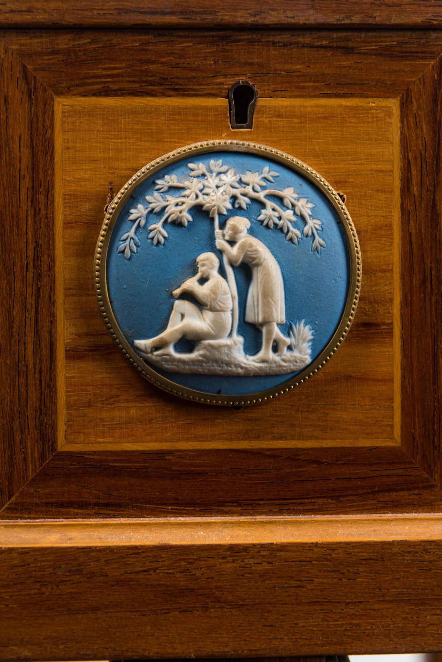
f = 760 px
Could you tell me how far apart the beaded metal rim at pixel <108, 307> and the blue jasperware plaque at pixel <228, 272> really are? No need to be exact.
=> 38 millimetres
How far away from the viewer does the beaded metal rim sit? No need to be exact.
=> 229 millimetres
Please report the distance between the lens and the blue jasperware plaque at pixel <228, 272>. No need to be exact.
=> 228 millimetres
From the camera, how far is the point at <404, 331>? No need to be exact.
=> 240 millimetres
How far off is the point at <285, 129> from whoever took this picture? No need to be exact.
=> 235 millimetres
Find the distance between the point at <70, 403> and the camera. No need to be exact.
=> 238 millimetres
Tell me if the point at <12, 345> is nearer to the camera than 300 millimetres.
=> yep
